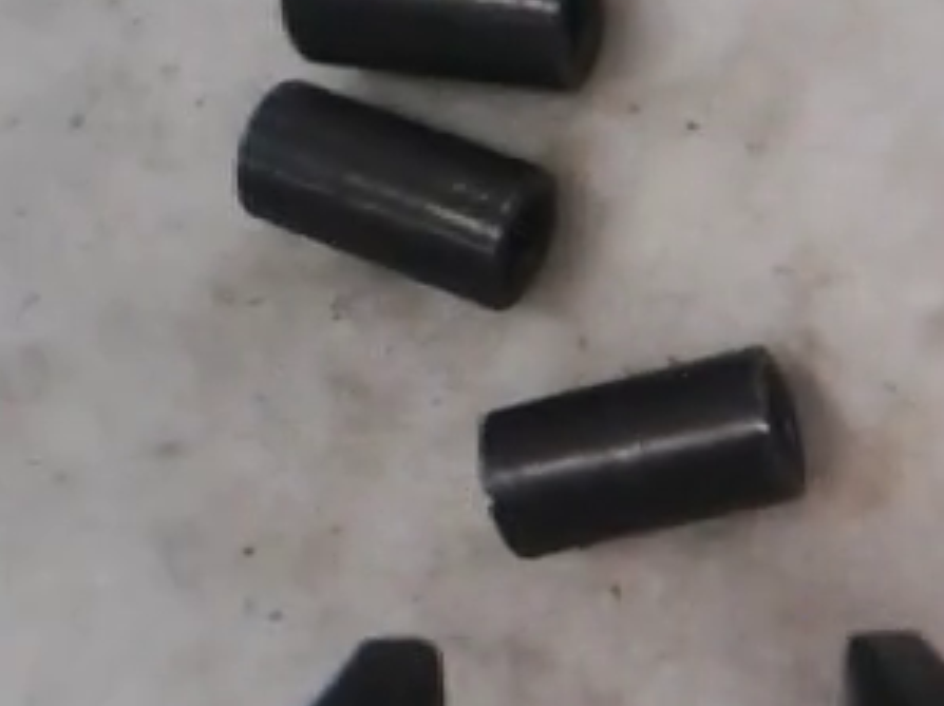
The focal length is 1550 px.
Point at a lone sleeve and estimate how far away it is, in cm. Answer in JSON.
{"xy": [644, 451], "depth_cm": 16.8}
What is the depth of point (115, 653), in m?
0.20
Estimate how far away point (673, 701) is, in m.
0.18
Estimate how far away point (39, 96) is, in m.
0.20
